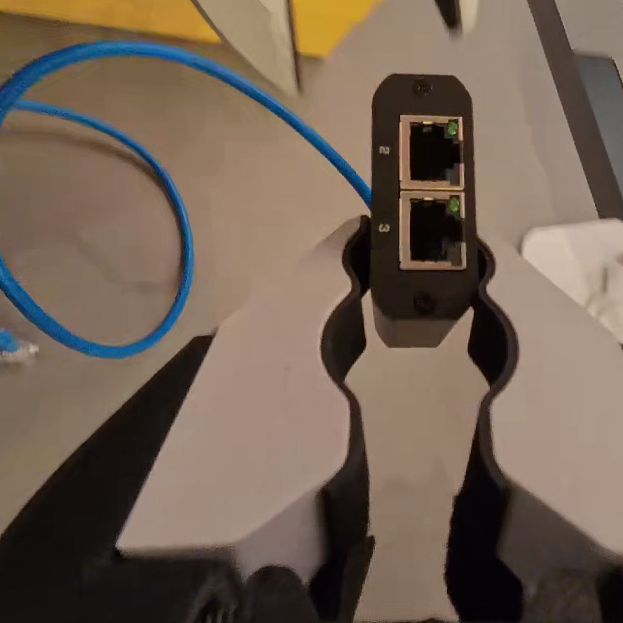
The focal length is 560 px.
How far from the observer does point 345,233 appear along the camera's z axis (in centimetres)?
12.4

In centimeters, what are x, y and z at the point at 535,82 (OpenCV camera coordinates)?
(23.2, -23.8, 53.3)

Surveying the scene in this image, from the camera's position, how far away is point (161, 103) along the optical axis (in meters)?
0.390

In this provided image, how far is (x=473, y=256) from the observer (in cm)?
10.5

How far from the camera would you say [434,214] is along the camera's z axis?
0.108 m

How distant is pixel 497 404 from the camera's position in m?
0.079

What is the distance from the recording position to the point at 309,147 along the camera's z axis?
422 millimetres

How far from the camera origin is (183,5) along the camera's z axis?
36.5 cm

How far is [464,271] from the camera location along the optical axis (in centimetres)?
10.5

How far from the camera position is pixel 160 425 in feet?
0.276
